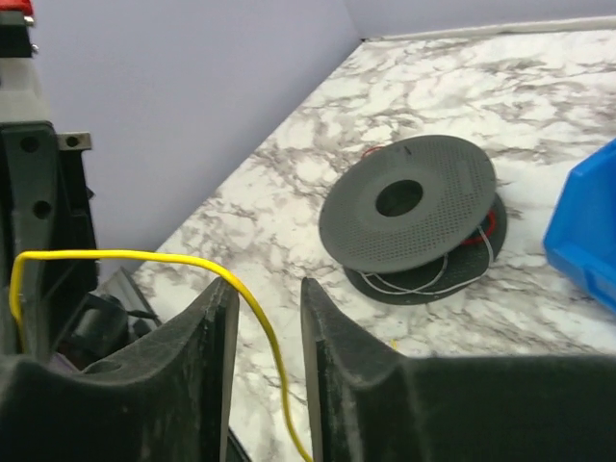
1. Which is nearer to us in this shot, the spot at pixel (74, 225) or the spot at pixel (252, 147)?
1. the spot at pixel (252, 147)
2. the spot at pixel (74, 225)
2
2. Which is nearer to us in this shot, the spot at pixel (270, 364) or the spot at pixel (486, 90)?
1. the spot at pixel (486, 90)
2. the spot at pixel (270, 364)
2
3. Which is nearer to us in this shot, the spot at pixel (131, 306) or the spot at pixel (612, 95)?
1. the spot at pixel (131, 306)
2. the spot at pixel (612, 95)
2
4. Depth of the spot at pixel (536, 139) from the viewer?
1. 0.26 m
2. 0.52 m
2
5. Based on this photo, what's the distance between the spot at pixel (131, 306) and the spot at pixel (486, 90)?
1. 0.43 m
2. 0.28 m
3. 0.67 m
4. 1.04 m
3
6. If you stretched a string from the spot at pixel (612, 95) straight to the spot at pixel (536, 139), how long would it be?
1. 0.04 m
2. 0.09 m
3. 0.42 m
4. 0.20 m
2
